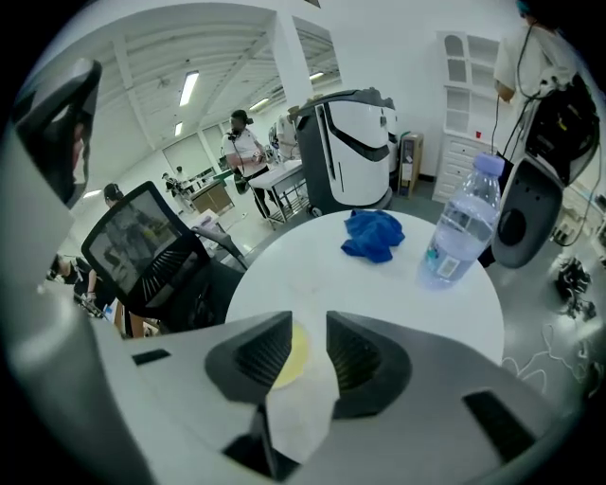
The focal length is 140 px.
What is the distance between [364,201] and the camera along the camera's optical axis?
1.05 meters

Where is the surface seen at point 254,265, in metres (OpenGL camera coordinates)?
(-0.126, -0.057, -0.314)

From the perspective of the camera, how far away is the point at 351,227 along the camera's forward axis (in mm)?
304

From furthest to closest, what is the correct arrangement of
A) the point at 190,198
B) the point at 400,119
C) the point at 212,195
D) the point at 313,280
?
the point at 212,195 > the point at 190,198 > the point at 400,119 > the point at 313,280

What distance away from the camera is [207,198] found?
2.60 m

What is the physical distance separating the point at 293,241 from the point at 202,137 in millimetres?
6454

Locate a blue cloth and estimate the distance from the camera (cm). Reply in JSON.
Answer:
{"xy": [371, 232], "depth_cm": 24.1}

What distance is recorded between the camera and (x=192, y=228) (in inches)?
22.82

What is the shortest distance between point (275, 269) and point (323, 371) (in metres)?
0.20

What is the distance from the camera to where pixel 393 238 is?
0.772 ft

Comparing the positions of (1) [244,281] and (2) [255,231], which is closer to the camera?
(1) [244,281]

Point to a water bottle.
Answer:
(459, 232)

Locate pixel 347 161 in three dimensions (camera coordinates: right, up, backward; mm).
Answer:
(261, 550, -896)

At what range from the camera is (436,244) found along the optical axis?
0.15 meters

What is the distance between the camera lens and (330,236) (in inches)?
12.70

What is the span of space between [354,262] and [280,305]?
0.15 metres

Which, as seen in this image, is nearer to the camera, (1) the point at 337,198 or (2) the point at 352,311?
(2) the point at 352,311

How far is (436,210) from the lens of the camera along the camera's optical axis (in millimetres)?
1148

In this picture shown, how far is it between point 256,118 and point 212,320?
607.4cm

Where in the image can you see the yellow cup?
[295, 356]
